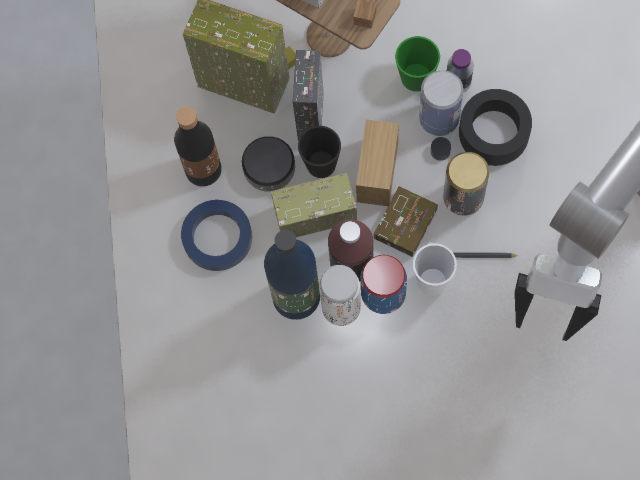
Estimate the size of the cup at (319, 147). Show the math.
Real span ≈ 8.3 cm
Endpoints: (319, 126), (319, 177)
Apparent span = 177 − 126 = 51 px
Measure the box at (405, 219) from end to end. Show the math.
Real span ≈ 9.5 cm
Endpoints: (392, 247), (418, 195)
Apparent span = √((418 − 392)² + (247 − 195)²) = 58 px
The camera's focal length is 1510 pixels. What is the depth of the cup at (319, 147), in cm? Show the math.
Distance from the camera = focal length × real span ÷ apparent span = 1510 × 8.3 ÷ 51 = 245.7 cm
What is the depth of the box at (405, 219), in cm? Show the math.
Distance from the camera = focal length × real span ÷ apparent span = 1510 × 9.5 ÷ 58 = 247.3 cm
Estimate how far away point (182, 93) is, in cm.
249.7
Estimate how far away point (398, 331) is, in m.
2.364
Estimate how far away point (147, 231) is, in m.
2.428
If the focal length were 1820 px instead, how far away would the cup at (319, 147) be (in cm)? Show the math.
Distance from the camera = focal length × real span ÷ apparent span = 1820 × 8.3 ÷ 51 = 296.2 cm
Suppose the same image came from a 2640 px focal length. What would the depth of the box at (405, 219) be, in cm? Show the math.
Distance from the camera = focal length × real span ÷ apparent span = 2640 × 9.5 ÷ 58 = 432.4 cm
